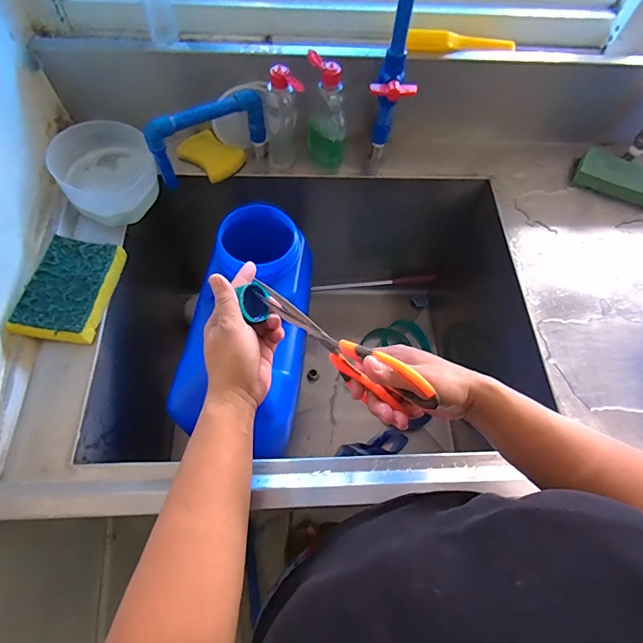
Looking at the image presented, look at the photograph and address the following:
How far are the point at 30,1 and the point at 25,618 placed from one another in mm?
837

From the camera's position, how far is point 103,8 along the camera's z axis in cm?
60.9

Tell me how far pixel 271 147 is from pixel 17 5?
39.8 centimetres

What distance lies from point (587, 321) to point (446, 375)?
1.194 feet

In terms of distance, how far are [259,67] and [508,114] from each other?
1.579ft

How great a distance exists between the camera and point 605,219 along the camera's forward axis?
68.8 centimetres

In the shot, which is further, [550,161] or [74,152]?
[550,161]

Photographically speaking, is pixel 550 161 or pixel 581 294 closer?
pixel 581 294

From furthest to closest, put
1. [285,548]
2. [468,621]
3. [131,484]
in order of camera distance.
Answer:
1. [285,548]
2. [131,484]
3. [468,621]

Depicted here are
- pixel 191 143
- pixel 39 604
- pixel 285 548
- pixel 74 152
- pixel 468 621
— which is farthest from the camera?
pixel 285 548

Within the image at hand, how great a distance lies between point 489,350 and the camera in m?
0.750

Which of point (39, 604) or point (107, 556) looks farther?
point (107, 556)

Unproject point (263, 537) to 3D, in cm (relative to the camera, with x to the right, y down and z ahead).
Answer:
(-16.2, 60.5, 113.4)

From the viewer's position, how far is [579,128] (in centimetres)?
73.0

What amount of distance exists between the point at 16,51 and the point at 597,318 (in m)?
0.916

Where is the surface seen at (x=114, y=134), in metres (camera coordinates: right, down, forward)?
(-0.324, -0.291, 0.630)

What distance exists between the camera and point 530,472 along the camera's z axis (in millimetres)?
374

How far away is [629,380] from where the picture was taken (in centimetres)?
55.4

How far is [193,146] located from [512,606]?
0.722m

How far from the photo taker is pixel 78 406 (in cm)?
49.6

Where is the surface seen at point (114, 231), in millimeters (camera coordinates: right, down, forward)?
(-317, -138, 620)

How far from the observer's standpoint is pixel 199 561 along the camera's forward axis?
0.967 ft

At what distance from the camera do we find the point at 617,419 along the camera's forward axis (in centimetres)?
52.8
